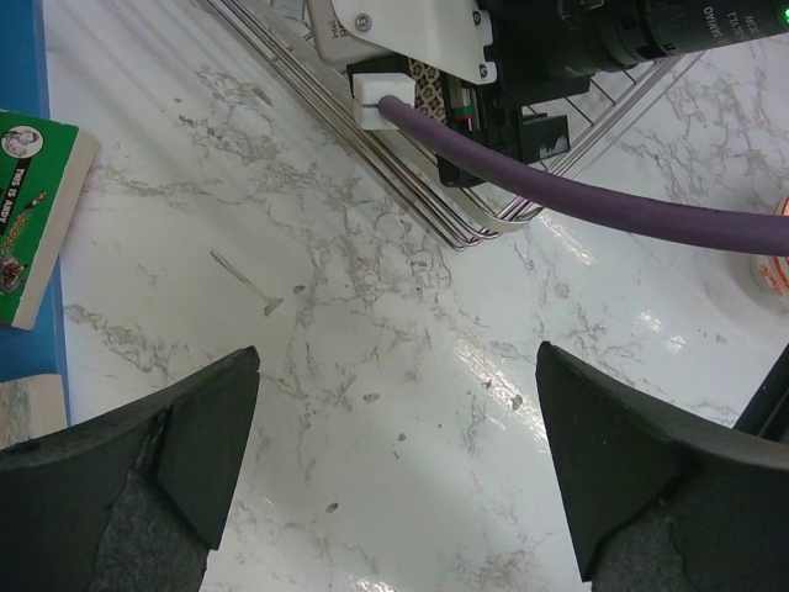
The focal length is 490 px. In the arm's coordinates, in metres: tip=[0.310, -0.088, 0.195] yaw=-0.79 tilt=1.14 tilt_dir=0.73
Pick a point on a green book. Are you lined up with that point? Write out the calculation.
Green book: pixel (47, 154)
Where the gripper would land if lowered vertically: (370, 394)
Error right in the image ~ -0.204 m
Error up in the image ~ 0.143 m
Image right, in the arm's axes = (cos(yaw), sin(yaw)) = (cos(-0.79), sin(-0.79)) = (0.704, -0.710)
Image up, in the arm's axes = (-sin(yaw), cos(yaw)) = (0.710, 0.704)
Move = error right * image right + error up * image up = -0.204 * (0.704, -0.710) + 0.143 * (0.710, 0.704) = (-0.042, 0.246) m
Goal = tip + move = (0.310, -0.088) + (-0.042, 0.246) = (0.268, 0.158) m
Length of the move = sqrt((-0.042)**2 + 0.246**2) = 0.250 m
Lined up (within 0.02 m)? 0.250 >= 0.02, so no
